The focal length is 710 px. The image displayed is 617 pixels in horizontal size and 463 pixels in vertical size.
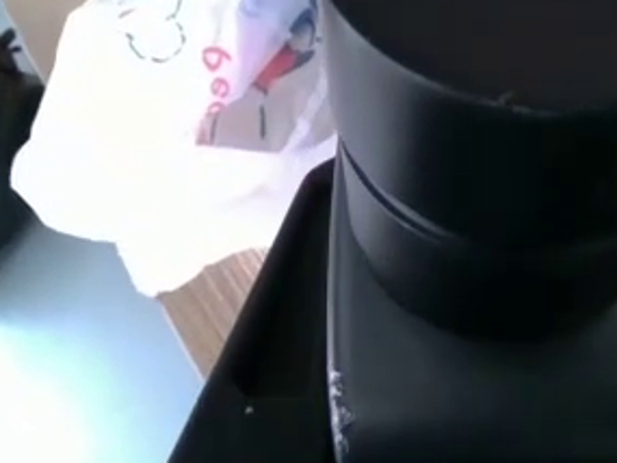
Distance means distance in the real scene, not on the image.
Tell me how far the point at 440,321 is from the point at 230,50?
33.8 cm

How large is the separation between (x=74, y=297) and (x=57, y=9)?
1114 mm

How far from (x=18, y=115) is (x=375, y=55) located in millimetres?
1853

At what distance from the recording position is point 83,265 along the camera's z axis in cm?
161.6

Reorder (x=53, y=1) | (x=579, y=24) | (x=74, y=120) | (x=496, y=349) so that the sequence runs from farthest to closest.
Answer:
(x=53, y=1), (x=74, y=120), (x=496, y=349), (x=579, y=24)

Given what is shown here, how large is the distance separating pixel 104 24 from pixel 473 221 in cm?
30.9

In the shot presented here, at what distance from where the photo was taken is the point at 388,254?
66 mm

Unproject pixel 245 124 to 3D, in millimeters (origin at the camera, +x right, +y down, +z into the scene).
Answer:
(-32, -58, 390)

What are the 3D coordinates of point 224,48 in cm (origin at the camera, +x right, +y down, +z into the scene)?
(-4.3, -9.8, 38.4)

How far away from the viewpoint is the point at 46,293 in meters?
1.676

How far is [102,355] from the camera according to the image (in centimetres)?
149.4

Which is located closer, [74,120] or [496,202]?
[496,202]

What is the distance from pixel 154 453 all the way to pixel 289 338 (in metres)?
1.340

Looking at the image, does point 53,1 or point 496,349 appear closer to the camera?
point 496,349

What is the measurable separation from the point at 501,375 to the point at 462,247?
17mm

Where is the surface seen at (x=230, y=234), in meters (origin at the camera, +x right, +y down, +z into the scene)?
(-0.026, 0.001, 0.251)

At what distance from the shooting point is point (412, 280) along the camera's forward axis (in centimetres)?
6.5

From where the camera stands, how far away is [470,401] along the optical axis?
0.066 m

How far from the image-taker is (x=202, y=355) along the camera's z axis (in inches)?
14.35

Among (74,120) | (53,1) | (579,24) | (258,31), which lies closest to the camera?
(579,24)

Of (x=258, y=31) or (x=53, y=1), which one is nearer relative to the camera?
(x=258, y=31)

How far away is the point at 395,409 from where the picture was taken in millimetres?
67

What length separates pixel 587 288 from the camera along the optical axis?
2.40 inches
